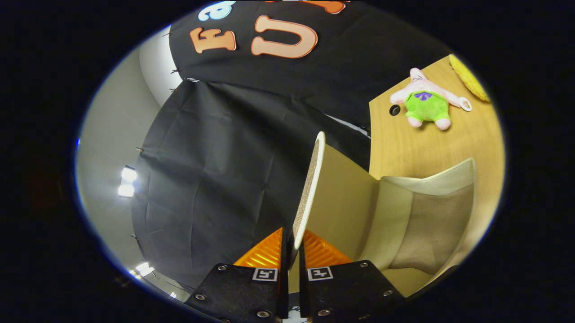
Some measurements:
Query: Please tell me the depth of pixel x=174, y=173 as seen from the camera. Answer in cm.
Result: 71.2cm
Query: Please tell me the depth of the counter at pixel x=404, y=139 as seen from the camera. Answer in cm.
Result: 39.2cm
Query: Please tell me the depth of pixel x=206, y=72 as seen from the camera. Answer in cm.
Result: 72.0cm
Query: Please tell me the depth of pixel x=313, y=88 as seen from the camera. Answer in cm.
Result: 79.5cm
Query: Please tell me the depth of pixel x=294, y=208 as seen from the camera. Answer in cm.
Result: 82.5cm
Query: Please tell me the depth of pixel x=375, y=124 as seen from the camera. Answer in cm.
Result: 56.6cm
